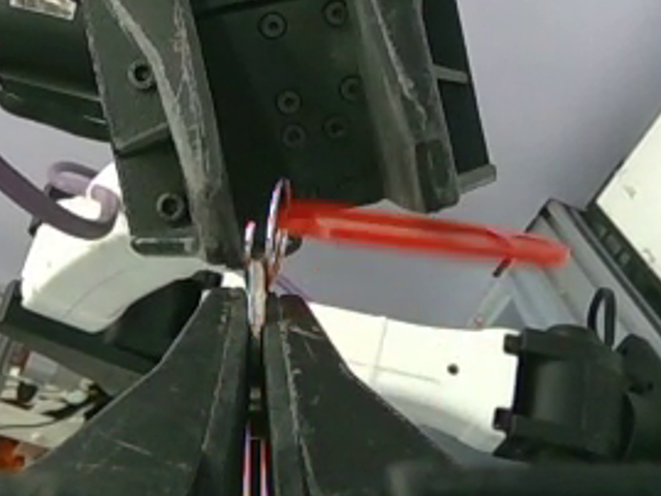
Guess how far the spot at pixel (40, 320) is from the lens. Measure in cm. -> 54.4
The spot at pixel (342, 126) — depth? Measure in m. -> 0.216
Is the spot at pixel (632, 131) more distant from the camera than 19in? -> Yes.
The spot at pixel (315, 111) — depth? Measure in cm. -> 21.7
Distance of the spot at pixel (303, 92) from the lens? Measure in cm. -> 21.7
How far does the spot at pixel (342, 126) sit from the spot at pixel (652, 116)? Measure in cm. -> 70.0
